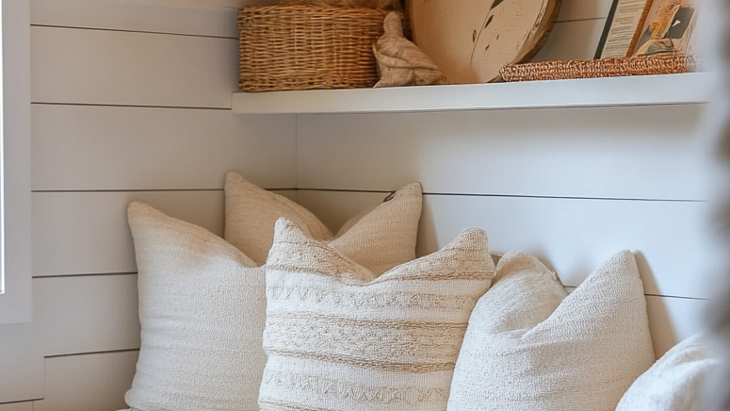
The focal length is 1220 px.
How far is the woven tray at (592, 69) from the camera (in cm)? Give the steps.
Edges: (498, 74), (693, 63)
Real span ~ 33.4 cm
Span in pixels = sqrt((693 - 498)**2 + (74 - 63)**2) = 195 px
Distance from the camera = focal length * real span / span in pixels = 1220 * 33.4 / 195 = 209.0 cm
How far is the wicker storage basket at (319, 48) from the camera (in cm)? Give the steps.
Edges: (238, 32), (383, 30)
Real span ~ 31.7 cm
Span in pixels = sqrt((383 - 238)**2 + (32 - 30)**2) = 145 px
Distance from the camera = focal length * real span / span in pixels = 1220 * 31.7 / 145 = 266.7 cm
